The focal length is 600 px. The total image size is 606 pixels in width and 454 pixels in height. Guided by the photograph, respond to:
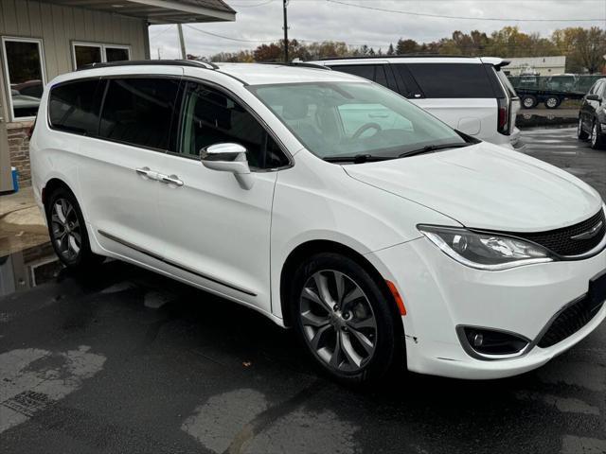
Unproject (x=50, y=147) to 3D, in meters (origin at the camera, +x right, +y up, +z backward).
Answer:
(-2.18, 0.69, -5.16)

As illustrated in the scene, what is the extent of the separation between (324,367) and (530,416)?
1.09 meters

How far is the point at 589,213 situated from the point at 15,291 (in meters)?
4.38

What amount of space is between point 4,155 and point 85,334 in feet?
19.0

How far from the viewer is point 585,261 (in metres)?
2.95

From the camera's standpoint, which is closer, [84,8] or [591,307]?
[591,307]

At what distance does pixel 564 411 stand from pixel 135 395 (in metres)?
2.25

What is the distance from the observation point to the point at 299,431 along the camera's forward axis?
114 inches

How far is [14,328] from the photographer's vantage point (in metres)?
4.22

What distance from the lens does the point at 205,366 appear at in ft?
11.7

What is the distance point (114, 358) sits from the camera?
12.1ft

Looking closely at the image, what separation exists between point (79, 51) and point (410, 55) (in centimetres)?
629

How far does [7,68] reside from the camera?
31.8ft

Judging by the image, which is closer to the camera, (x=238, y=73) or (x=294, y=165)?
(x=294, y=165)

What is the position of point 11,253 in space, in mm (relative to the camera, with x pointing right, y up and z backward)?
(-3032, -271, -6215)

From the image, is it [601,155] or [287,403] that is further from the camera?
[601,155]

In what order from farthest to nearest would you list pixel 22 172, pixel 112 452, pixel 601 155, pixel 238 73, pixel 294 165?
pixel 601 155 → pixel 22 172 → pixel 238 73 → pixel 294 165 → pixel 112 452

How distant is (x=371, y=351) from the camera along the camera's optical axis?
309 cm

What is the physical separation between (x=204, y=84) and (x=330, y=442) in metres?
2.38

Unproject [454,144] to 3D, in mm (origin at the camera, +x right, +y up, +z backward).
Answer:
(1022, 561, -4039)

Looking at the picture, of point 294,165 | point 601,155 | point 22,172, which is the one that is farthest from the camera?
point 601,155

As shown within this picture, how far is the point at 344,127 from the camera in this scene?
385 centimetres

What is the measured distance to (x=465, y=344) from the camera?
278 centimetres
